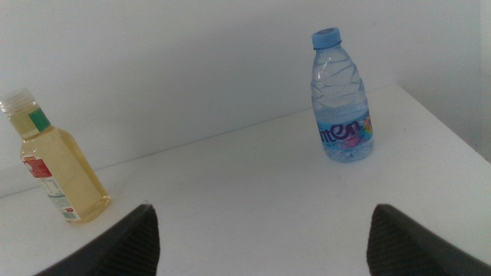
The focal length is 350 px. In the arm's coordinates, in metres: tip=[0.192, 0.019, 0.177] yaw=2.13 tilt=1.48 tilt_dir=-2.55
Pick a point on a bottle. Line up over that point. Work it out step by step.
Bottle: at (51, 156)
Where the gripper would land: below the image
Offset right in the image ≈ -0.301 m
Offset up in the image ≈ 0.322 m
Image right, in the arm's axes = (cos(yaw), sin(yaw)) = (cos(2.13), sin(2.13)) = (-0.531, 0.848)
Image up, in the arm's axes = (-sin(yaw), cos(yaw)) = (-0.848, -0.531)
Move = offset right × image right + offset up × image up = -0.301 × (-0.531, 0.848) + 0.322 × (-0.848, -0.531) = (-0.113, -0.426) m
Goal = tip + move = (0.192, 0.019) + (-0.113, -0.426) = (0.079, -0.407) m
Length of the move = √((-0.113)² + (-0.426)²) = 0.441 m
Already lined up (within 0.02 m)? 0.441 ≥ 0.02, so no
